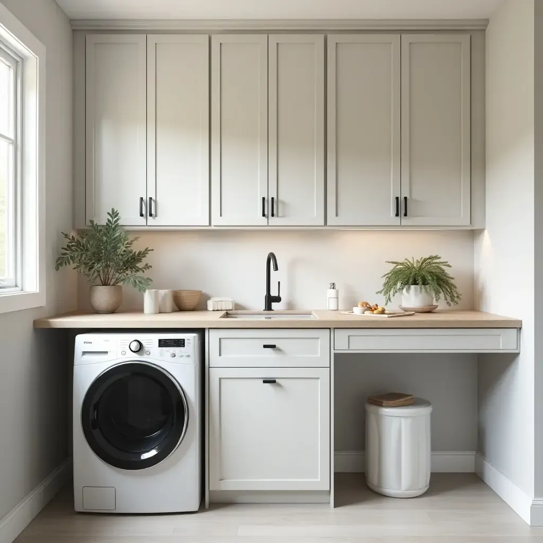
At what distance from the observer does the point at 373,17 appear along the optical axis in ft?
9.50

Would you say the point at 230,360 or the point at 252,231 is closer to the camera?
the point at 230,360

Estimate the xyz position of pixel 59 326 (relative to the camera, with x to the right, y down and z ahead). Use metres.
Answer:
(-1.03, 0.27, 2.57)

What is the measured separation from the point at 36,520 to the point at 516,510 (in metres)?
2.31

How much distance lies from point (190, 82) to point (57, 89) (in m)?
0.71

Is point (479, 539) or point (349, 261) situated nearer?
point (479, 539)

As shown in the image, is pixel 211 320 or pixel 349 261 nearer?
pixel 211 320

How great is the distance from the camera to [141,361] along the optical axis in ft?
8.21

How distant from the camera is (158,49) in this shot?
2943mm

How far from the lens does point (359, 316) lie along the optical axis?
273 centimetres

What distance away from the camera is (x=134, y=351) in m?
2.48

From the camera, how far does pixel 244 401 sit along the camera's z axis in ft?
8.50

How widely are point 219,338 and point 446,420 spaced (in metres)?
1.55

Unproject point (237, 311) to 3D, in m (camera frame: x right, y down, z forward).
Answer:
(-0.20, 0.24, 3.13)

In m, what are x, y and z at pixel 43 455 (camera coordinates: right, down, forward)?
(-1.15, 0.93, 2.66)

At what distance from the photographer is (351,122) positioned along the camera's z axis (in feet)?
9.66

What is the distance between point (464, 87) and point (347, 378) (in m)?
1.80

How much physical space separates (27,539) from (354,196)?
2306 millimetres

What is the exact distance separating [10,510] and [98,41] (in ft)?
7.97

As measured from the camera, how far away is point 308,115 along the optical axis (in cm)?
294

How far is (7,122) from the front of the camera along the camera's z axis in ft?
8.04
